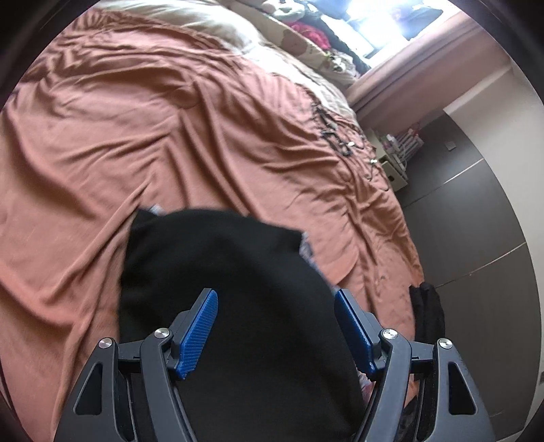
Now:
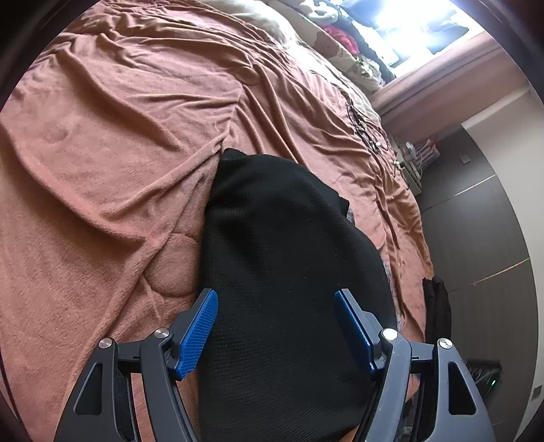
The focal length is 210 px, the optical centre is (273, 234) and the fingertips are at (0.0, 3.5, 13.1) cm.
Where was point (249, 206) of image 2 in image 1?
[154, 283]
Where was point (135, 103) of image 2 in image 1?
[58, 168]
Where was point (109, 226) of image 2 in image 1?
[45, 313]
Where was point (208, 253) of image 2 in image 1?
[126, 332]
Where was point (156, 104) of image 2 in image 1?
[78, 164]
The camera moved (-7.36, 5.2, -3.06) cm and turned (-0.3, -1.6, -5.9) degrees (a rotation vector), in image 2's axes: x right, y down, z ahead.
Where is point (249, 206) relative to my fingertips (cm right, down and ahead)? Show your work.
Match in image 1: (154, 283)
Lens distortion: too large to triangulate
Depth ≈ 17.7 cm
Right of the camera = (x - centre x) × depth / focal length = (249 - 273) × 17.7 / 210 = -2.0 cm
Down from the camera = (y - centre y) × depth / focal length = (206 - 234) × 17.7 / 210 = -2.4 cm
Offset = (right, down, depth) - fingertips = (-2.0, -2.4, 17.7) - (0.0, 3.5, 13.1) = (-2.0, -5.9, 4.6) cm
If I closed now, would that point be between the fingertips? no
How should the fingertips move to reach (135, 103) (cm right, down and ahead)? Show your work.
Match in image 1: (58, 168)
Lens distortion: too large to triangulate
Depth ≈ 17.0 cm
Right of the camera ≈ -16.4 cm
Down from the camera ≈ -15.5 cm
Offset = (right, down, depth) - fingertips = (-16.4, -15.5, 17.0) - (0.0, 3.5, 13.1) = (-16.4, -19.0, 3.9) cm
If I closed now, would that point be between the fingertips? no
